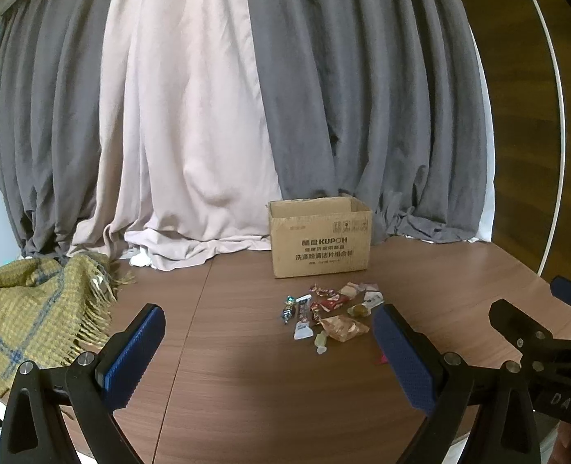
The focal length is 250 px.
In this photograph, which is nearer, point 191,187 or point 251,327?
point 251,327

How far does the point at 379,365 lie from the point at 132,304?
20.81 inches

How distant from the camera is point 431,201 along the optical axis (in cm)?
67.9

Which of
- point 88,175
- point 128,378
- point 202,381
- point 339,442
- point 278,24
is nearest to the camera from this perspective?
point 128,378

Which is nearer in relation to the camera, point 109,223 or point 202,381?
point 202,381

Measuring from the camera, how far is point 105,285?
1.671 ft

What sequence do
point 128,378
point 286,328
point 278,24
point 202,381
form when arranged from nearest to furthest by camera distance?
point 128,378 → point 202,381 → point 286,328 → point 278,24

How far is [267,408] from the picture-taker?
28.1 cm

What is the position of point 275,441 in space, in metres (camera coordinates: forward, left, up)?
(0.233, 0.007, -0.259)

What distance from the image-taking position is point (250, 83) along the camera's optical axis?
564 millimetres

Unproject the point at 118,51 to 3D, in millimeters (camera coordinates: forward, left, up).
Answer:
(421, 425, 479)

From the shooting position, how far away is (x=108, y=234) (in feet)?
2.059

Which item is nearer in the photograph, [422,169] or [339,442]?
[339,442]

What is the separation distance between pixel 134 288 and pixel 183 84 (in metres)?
0.540

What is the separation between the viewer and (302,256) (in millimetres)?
559

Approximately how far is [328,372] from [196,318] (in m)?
0.277

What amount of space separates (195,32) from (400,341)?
715mm

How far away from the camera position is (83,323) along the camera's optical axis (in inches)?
15.05

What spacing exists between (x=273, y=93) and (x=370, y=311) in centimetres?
56.7

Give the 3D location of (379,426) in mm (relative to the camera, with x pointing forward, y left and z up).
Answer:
(237, -126, -250)

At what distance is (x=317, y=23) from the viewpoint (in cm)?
48.2

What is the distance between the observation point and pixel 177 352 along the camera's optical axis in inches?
14.61

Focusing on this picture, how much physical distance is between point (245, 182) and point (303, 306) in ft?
1.114
